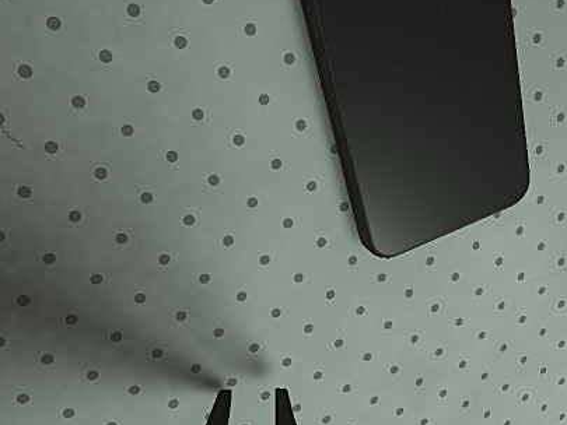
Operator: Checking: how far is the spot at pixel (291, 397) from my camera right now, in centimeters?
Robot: 17.8 centimetres
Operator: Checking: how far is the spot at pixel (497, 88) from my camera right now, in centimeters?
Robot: 15.9 centimetres
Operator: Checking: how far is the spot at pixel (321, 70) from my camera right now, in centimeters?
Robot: 14.2 centimetres
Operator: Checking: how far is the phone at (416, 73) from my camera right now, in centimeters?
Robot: 14.8 centimetres
